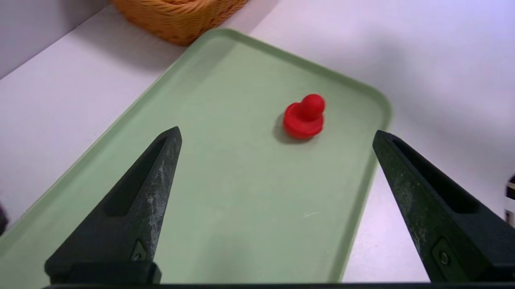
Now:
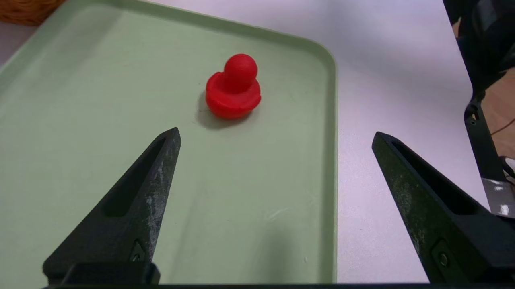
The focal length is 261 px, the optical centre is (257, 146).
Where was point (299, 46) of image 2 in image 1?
[365, 92]
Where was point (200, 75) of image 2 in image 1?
[282, 101]
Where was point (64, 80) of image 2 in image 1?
[193, 87]
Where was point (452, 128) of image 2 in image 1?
[491, 191]
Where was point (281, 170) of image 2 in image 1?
[324, 184]
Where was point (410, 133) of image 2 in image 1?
hidden
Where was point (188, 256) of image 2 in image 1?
[246, 223]
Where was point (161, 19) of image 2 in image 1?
[264, 53]
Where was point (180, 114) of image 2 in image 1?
[262, 127]
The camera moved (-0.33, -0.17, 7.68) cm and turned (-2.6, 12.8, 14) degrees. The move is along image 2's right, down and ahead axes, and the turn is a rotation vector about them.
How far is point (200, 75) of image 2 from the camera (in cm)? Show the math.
Match in image 1: (282, 101)
Lens distortion: small
With the camera's turn undone = (282, 101) rotated by (2.6, -12.8, -14) degrees = (211, 91)
Shift in y = 91 − 75 = 16 px
Pixels from centre = 91 − 146 = -55 px
Depth = (focal length × move down − pixels from centre × move ahead) / shift = (261 × (-0.17) − (-55) × 7.68) / 16 = (-44.37 − (-422.4)) / 16 = 378.03 / 16 = 23.6 cm
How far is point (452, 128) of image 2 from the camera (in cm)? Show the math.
Match in image 1: (491, 191)
Lens distortion: small
With the camera's turn undone = (491, 191) rotated by (2.6, -12.8, -14) degrees = (404, 131)
Shift in x = 404 − 452 = -48 px
Pixels from centre = 404 − 257 = 147 px
Depth = (focal length × move right − pixels from centre × move ahead) / shift = (261 × (-0.33) − 147 × 7.68) / (-48) = (-86.13 − 1128.96) / (-48) = -1215.09 / (-48) = 25.3 cm
